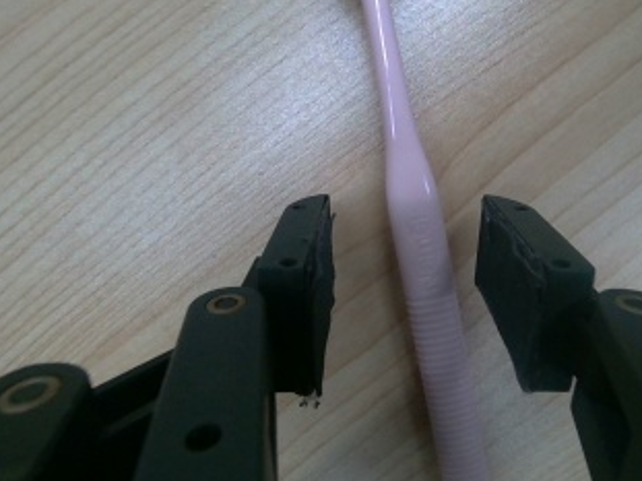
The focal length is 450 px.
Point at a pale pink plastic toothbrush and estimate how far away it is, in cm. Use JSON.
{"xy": [411, 193], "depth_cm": 10.9}
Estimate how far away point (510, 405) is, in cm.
12.6
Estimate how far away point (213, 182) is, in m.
0.12
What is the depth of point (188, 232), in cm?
11.6
